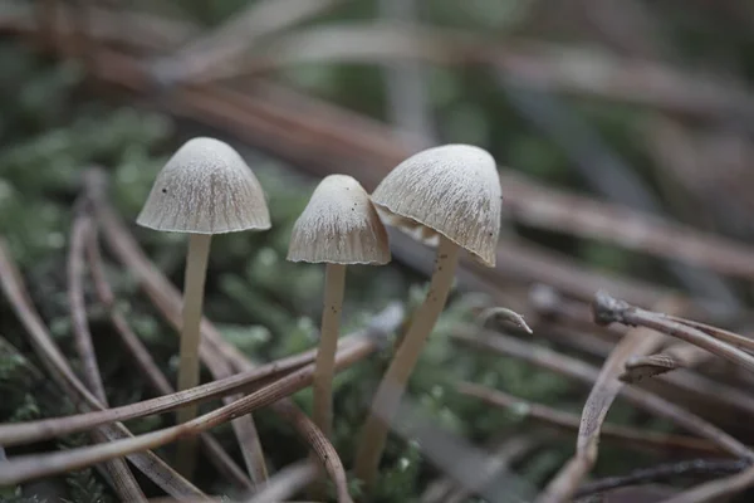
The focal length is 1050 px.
Along the camera's viewing axis, the spot at pixel (734, 376) is 0.155 m out.
Relative to the camera, the smallest mushroom seen at (338, 248) sits at a depth of 0.118 m.
From the viewpoint of this photo, the mushroom cap seen at (205, 193) is 0.118 m away.
The actual distance between the smallest mushroom seen at (338, 248) and the mushroom seen at (442, 220) is close to 0.012 m.
